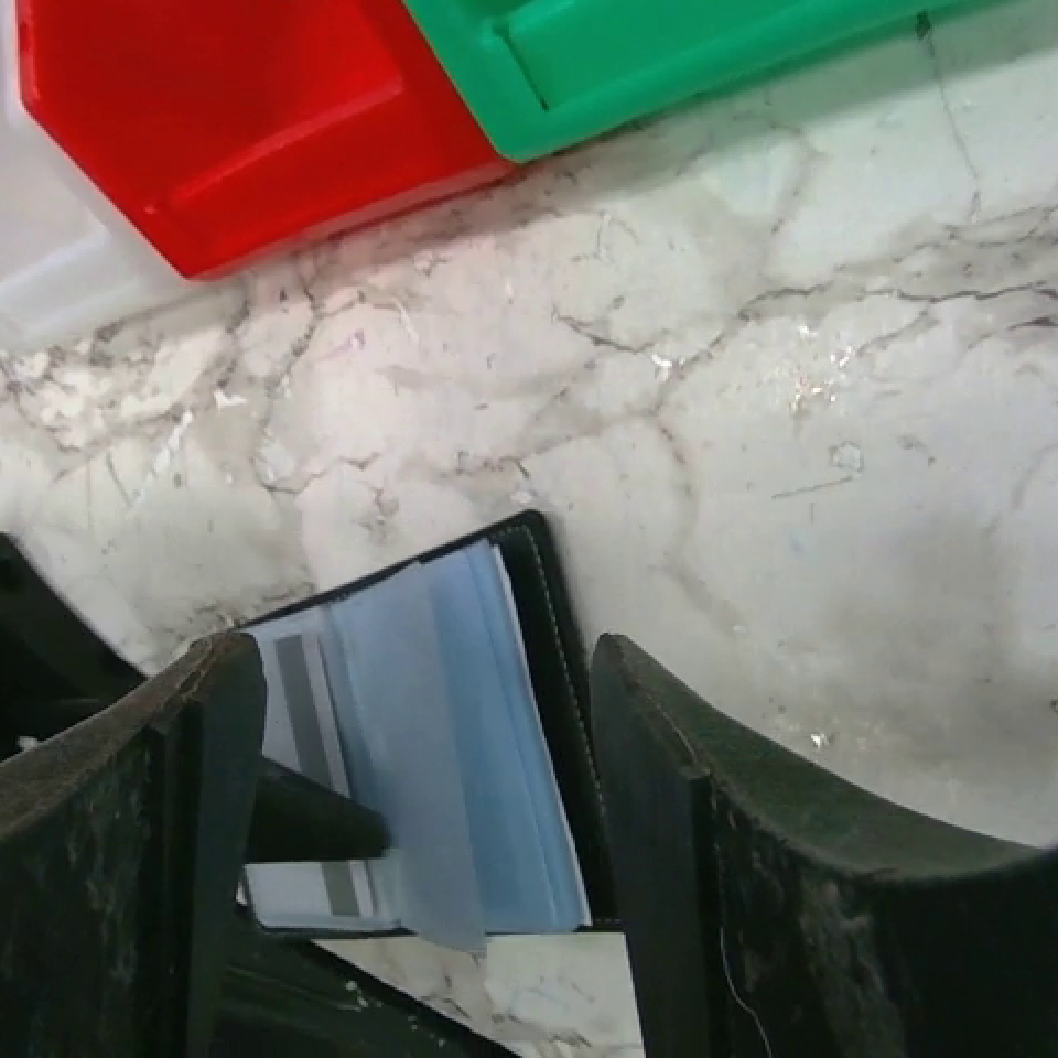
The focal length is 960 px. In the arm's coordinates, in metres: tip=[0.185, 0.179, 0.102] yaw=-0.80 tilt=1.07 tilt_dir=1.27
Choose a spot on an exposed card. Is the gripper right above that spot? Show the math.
Exposed card: at (294, 708)
Going straight down, the gripper lands at: (697, 617)
Error right in the image ≈ -0.129 m
Error up in the image ≈ -0.034 m
Image right, in the arm's axes = (cos(yaw), sin(yaw)) = (cos(-0.80), sin(-0.80)) = (0.697, -0.717)
Image up, in the arm's axes = (-sin(yaw), cos(yaw)) = (0.717, 0.697)
Move = error right · image right + error up · image up = -0.129 · (0.697, -0.717) + (-0.034) · (0.717, 0.697) = (-0.114, 0.069) m
New position = tip + move = (0.185, 0.179) + (-0.114, 0.069) = (0.071, 0.248) m
Distance to move = √((-0.114)² + 0.069²) = 0.133 m
Lined up (within 0.02 m)? 0.133 ≥ 0.02, so no
